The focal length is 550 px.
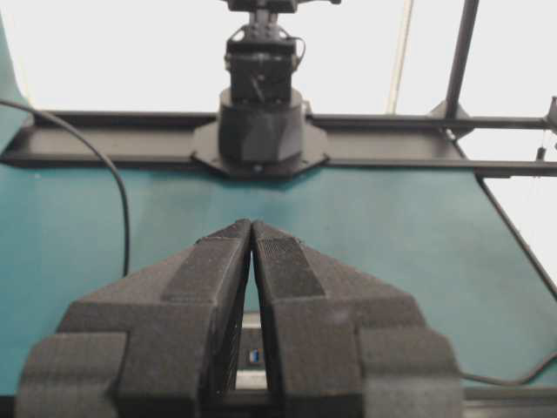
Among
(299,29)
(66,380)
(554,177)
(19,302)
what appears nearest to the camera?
(66,380)

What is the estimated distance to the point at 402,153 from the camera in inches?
30.14

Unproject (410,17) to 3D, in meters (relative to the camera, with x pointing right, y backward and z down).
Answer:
(0.259, -1.008, -0.343)

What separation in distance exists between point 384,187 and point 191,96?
0.551m

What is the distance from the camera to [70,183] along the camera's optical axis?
2.224 ft

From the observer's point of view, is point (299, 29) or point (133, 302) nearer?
point (133, 302)

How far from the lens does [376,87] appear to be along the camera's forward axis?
108.7cm

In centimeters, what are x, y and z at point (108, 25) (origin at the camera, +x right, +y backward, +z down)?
(-29.8, -103.1, -33.6)

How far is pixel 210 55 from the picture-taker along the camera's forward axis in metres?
1.057

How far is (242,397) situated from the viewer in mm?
67

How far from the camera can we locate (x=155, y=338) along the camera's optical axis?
0.060 meters

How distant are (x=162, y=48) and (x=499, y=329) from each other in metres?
0.805

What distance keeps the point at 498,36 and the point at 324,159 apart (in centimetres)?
47.7

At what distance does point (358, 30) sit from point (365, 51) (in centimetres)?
4.3

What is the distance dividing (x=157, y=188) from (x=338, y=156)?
0.244 m

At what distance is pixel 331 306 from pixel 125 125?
804mm

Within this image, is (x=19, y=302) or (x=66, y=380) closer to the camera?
(x=66, y=380)

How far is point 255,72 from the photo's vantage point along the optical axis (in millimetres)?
627

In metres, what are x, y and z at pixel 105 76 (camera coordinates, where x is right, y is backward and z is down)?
(-0.318, -1.082, -0.253)

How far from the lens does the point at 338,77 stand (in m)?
1.078

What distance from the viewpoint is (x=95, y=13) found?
1021 millimetres

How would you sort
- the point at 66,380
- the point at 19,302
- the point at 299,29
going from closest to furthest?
the point at 66,380, the point at 19,302, the point at 299,29
